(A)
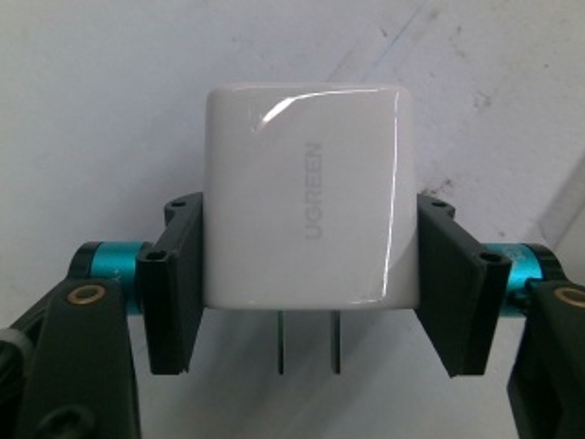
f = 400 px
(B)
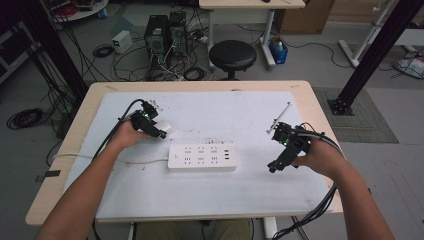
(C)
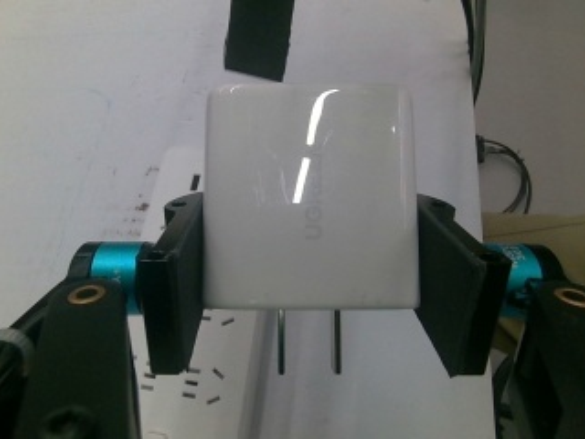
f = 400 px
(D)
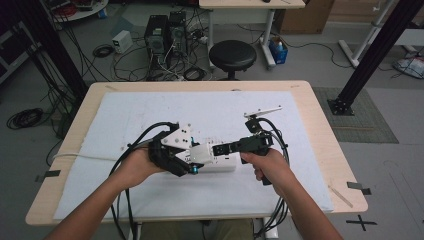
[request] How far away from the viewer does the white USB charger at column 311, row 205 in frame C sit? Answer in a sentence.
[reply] The depth at the white USB charger at column 311, row 205 in frame C is 0.093 m.
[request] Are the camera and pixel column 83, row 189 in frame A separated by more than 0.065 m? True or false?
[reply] True.
